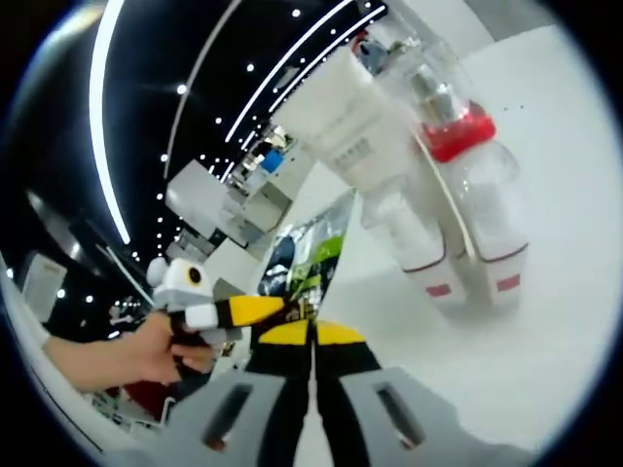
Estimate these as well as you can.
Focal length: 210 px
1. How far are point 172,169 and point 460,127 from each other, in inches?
201.6 inches
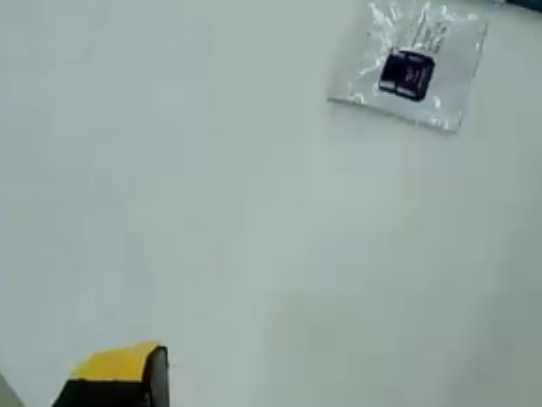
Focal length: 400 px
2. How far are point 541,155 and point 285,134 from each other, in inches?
4.5 inches
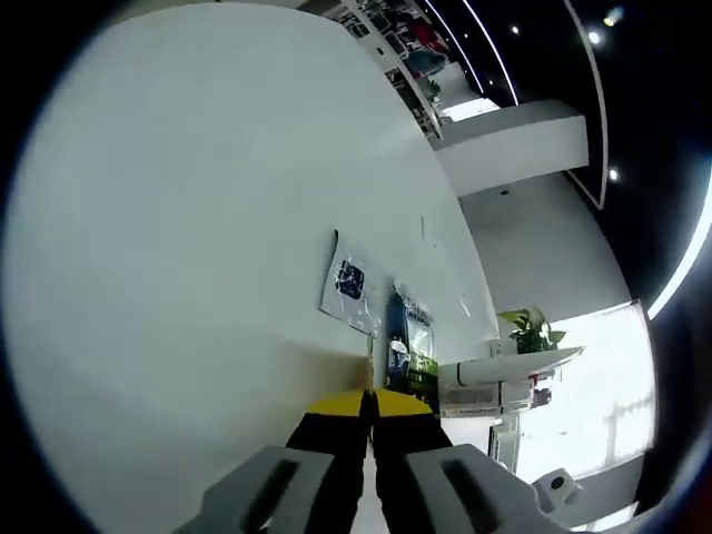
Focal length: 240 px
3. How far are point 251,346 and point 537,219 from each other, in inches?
136.1 inches
